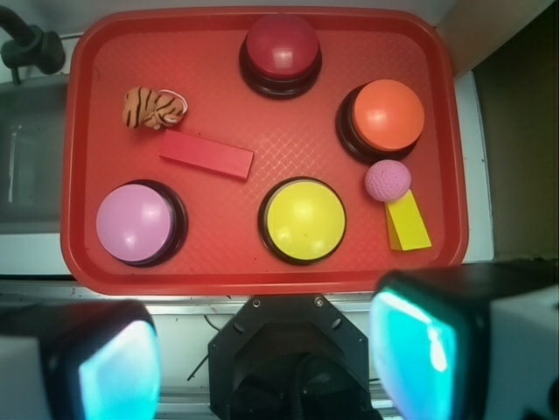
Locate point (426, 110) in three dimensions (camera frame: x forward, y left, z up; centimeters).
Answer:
(30.6, -17.6, 11.3)

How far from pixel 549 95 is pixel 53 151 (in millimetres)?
489

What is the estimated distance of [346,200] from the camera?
297mm

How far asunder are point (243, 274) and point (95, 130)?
8.56 inches

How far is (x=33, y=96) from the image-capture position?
0.306m

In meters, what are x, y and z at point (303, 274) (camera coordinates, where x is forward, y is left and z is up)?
(0.288, -0.037, -0.060)

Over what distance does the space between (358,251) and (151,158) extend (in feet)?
0.762

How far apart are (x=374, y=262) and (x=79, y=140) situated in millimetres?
329

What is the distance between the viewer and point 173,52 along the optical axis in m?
0.305

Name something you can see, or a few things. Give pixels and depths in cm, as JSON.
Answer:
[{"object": "button", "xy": [136, 223], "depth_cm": 25.6}, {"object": "ball", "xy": [387, 181], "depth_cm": 26.4}]

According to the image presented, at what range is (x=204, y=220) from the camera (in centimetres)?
29.1

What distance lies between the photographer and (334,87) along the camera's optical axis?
0.307 metres

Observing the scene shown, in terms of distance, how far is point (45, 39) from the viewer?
27.2cm

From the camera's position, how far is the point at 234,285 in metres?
0.273

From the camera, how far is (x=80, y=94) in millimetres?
290
